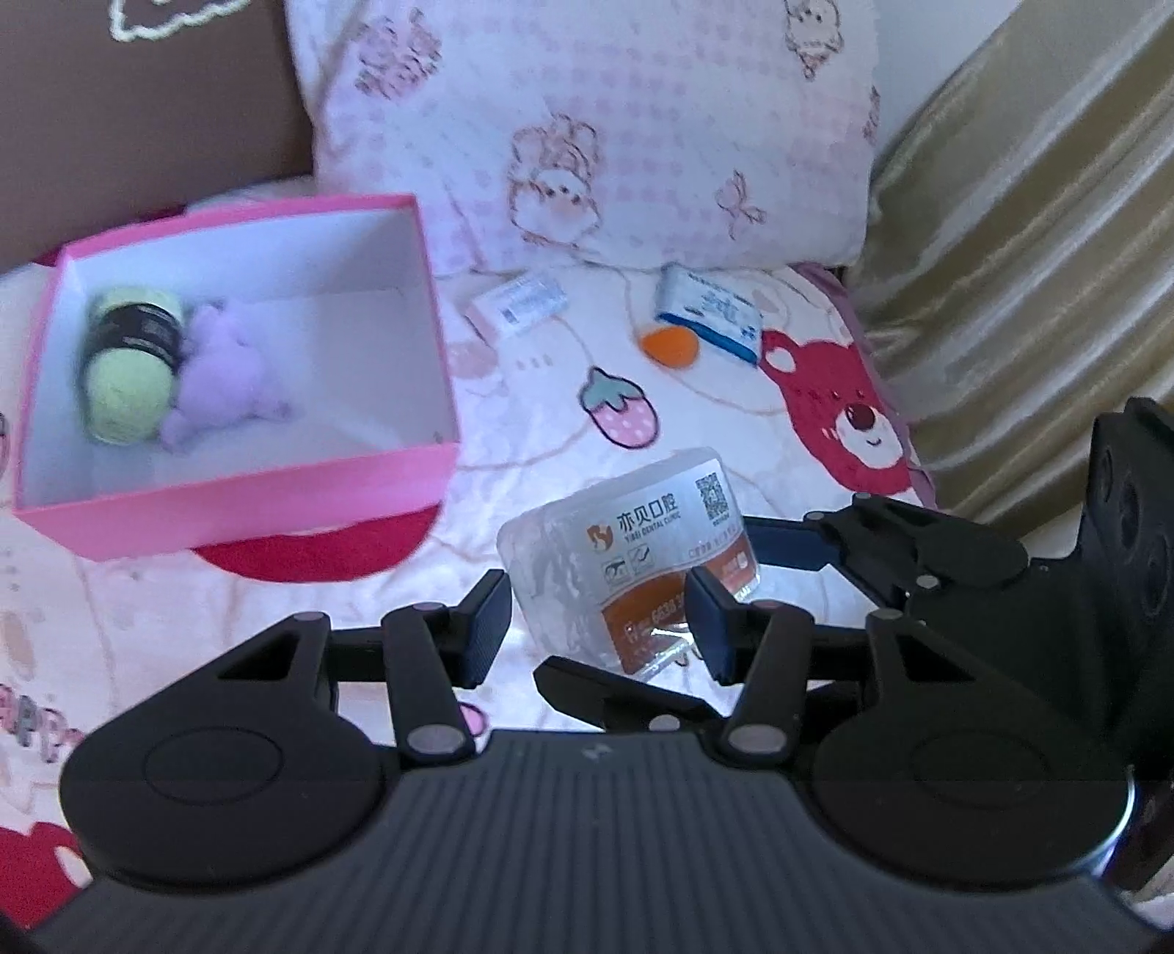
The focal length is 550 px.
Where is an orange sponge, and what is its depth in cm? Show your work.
Pixel: (668, 346)
Edge pixels: (638, 344), (699, 350)
Size in pixels = √((699 - 638)² + (350 - 344)²) = 61 px
True size ≈ 5.9 cm
Distance from the camera = focal length × true size / size in pixels = 550 × 5.9 / 61 = 53.2 cm
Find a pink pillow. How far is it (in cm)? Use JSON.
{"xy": [588, 118], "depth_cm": 42.7}
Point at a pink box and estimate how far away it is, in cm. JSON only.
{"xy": [243, 485], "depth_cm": 24.9}
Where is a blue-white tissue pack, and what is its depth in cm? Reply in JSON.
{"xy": [709, 312], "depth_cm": 53.7}
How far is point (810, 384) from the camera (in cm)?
57.3
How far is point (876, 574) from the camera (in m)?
0.163
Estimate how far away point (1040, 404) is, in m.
0.621
